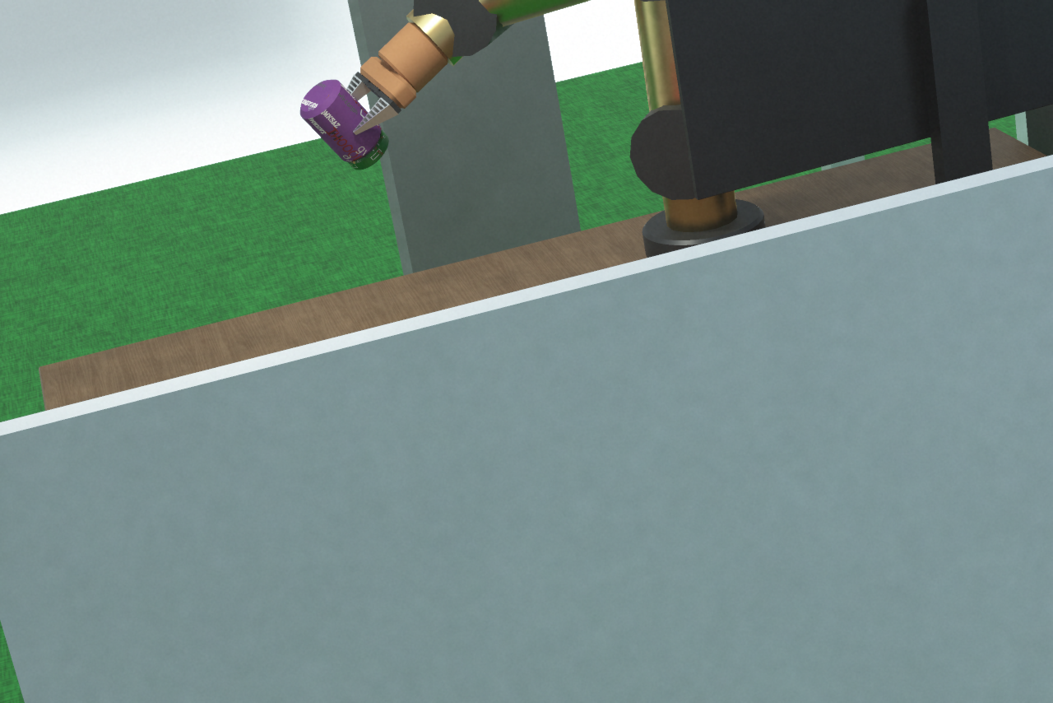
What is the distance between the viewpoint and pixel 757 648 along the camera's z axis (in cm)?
140.6

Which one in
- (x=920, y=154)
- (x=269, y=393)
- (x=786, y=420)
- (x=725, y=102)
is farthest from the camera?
(x=920, y=154)

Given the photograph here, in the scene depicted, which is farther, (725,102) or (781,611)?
(725,102)

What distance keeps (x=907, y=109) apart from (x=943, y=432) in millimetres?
1013

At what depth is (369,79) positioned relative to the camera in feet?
8.659

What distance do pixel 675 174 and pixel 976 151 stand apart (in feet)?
1.058

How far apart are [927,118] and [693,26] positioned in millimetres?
288

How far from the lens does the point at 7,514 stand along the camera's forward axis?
1.253 m

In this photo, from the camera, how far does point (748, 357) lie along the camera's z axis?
1.337m

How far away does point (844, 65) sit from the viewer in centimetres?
230.7

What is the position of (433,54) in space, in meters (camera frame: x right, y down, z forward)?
(-0.108, -0.343, 2.604)

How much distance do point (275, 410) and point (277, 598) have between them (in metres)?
0.117

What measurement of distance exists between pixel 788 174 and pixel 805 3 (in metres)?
0.176

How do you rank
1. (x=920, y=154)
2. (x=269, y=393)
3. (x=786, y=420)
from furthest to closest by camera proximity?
1. (x=920, y=154)
2. (x=786, y=420)
3. (x=269, y=393)

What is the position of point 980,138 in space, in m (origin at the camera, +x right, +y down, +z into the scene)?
(0.473, -0.222, 2.351)

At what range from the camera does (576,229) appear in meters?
3.448

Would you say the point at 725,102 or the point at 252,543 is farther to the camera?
the point at 725,102

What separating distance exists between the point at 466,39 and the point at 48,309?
3.073 metres

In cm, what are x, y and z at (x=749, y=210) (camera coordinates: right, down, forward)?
(25.0, -15.8, 252.2)

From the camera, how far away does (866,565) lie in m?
1.406

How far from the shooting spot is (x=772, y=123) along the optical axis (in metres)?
2.303

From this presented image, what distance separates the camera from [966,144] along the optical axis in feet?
7.705

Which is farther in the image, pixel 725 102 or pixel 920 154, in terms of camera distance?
pixel 920 154
